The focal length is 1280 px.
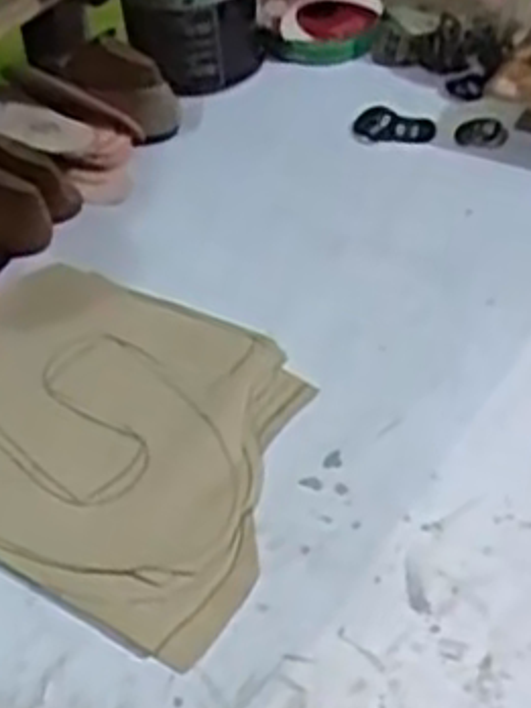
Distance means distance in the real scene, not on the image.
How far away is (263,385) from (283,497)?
8.7 centimetres

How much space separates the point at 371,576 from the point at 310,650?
0.182 ft

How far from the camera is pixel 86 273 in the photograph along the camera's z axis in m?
0.879

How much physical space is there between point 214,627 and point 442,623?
0.118m

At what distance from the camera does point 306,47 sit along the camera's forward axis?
1053mm

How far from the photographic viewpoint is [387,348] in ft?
2.649

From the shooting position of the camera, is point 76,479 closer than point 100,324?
Yes

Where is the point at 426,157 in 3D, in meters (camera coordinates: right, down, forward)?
(0.116, -0.142, 0.943)

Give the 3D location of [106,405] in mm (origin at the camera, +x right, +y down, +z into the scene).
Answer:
(-97, 32, 775)

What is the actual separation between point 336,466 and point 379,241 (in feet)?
0.657

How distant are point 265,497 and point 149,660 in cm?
11.9

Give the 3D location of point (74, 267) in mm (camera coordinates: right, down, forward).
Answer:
(-132, -59, 884)

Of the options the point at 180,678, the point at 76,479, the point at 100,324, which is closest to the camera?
the point at 180,678

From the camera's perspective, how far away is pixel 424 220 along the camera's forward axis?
2.892 feet

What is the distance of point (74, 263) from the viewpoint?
2.910 ft

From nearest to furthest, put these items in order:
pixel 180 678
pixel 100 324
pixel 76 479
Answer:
pixel 180 678, pixel 76 479, pixel 100 324

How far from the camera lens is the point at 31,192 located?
885 millimetres

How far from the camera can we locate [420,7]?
3.524 feet

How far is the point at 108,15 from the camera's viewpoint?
1069 mm

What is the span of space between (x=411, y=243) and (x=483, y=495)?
0.213m

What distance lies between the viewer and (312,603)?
67.5 cm
